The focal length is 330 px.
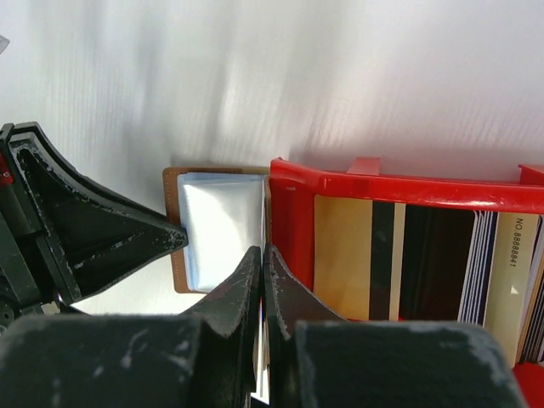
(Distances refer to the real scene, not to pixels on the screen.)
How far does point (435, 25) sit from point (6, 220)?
252 millimetres

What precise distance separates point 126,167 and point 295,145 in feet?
0.471

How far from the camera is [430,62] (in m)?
0.190

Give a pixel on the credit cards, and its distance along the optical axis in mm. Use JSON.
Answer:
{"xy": [348, 256], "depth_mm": 203}

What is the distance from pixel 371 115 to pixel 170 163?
0.152 m

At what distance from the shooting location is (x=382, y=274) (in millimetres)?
202

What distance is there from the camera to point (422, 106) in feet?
0.646

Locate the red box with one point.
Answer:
(382,187)

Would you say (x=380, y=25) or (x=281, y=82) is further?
(x=281, y=82)

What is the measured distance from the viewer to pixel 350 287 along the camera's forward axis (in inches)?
8.21

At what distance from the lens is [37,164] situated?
0.170 meters

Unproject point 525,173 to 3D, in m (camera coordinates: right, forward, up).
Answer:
(0.142, 0.184, 0.018)

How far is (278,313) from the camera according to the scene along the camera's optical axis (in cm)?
7.7

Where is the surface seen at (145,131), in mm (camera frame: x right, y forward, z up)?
(-98, 258, 59)

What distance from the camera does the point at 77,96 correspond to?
269 millimetres

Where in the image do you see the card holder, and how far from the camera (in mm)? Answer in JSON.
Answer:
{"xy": [217, 221], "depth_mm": 240}

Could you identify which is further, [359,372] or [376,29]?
[376,29]

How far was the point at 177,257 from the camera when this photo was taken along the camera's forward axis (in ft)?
0.865

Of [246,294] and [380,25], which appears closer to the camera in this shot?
[246,294]

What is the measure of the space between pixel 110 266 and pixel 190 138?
0.105 metres
